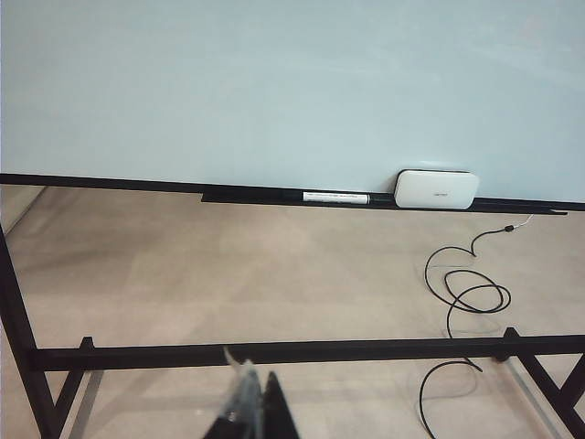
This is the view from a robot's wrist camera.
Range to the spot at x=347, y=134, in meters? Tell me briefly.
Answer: I'd estimate 0.62 m.
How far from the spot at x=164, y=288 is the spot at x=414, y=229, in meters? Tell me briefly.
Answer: About 1.17 m, straight-line.
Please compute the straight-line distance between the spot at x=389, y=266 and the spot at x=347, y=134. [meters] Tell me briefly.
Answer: About 1.16 m apart.
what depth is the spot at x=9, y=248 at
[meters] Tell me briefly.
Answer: The camera is 1.58 m from the spot at x=9, y=248.
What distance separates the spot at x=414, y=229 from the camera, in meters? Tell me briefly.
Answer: I'd say 1.99 m.
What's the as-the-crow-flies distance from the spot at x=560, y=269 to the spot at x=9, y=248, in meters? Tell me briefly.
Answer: ~2.24 m
